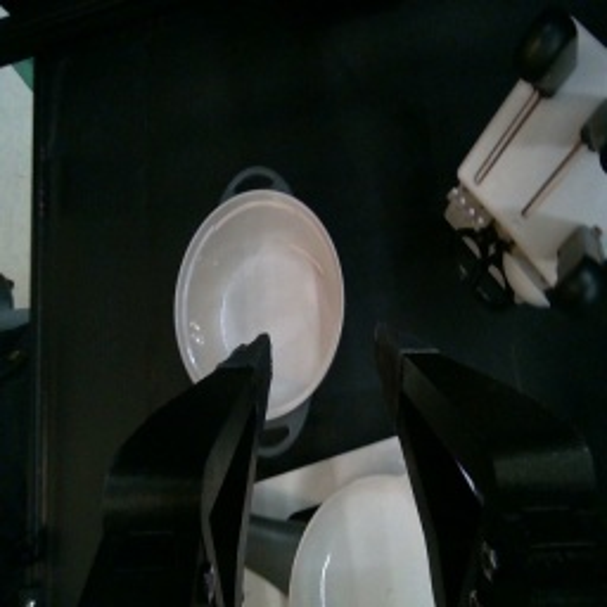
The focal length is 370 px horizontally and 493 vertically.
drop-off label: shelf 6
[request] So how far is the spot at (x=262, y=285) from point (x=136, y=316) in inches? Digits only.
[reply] 5.2
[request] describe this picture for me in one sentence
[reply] a black two-fingered gripper hovers over a dark surface with an oval white-lined dish with gray handles, another white round item below it, and a white and black device at the upper right.
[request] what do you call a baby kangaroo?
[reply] a joey
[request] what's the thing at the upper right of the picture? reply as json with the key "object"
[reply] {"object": "white toaster-like device with two slots and black parts"}
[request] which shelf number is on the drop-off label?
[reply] the drop-off label says shelf 6.
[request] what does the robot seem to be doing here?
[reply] the gripper seems to be reaching down over some kitchen items on a dark surface, maybe to pick one up.
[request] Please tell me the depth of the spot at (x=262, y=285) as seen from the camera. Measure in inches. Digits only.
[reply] 12.8
